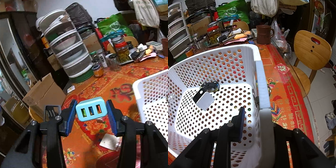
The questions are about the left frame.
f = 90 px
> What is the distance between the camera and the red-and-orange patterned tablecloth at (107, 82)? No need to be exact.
49 centimeters
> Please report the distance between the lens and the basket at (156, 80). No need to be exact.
18 centimeters
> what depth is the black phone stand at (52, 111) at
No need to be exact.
38 centimeters
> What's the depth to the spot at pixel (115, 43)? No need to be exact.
53 centimeters
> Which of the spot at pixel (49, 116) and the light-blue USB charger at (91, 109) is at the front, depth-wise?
the light-blue USB charger at (91, 109)
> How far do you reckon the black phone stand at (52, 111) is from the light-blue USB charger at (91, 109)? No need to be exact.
34 centimeters
